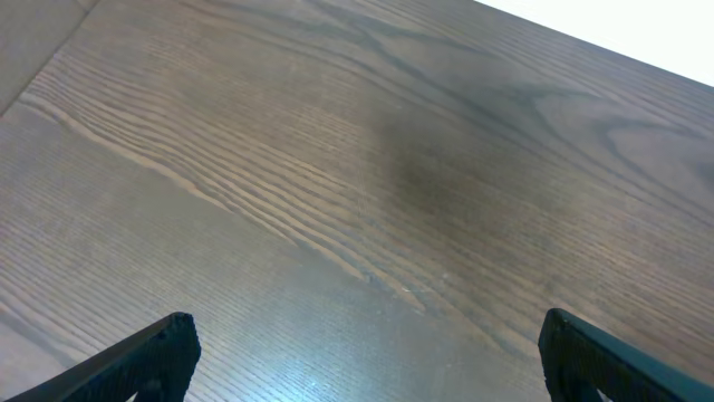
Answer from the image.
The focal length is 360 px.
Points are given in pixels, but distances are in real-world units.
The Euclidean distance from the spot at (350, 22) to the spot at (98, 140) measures 32 centimeters.
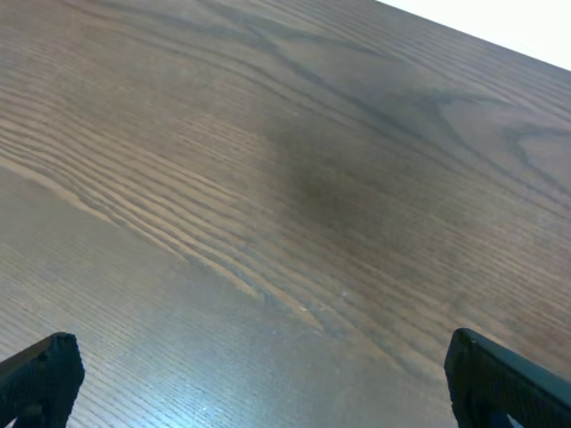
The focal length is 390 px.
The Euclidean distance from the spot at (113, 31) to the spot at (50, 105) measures 11 centimeters.
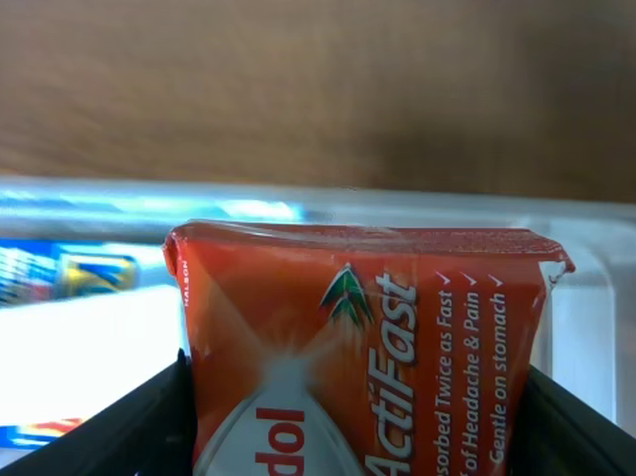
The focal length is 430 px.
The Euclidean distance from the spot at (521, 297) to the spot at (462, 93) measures 19 centimeters.
